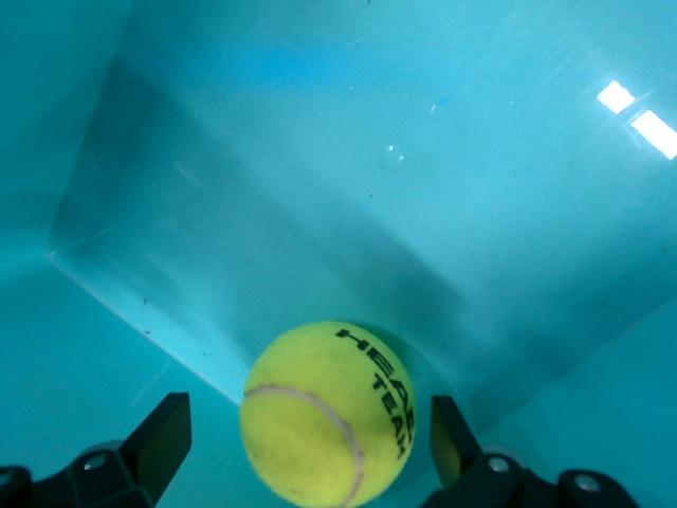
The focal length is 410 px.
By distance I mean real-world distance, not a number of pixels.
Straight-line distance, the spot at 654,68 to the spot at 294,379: 14 centimeters.
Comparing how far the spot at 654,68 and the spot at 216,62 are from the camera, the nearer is the spot at 654,68.
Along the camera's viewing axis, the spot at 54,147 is 16 centimeters out.
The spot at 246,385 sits 14 centimeters from the camera.
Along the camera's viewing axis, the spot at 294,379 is 13 centimeters out.
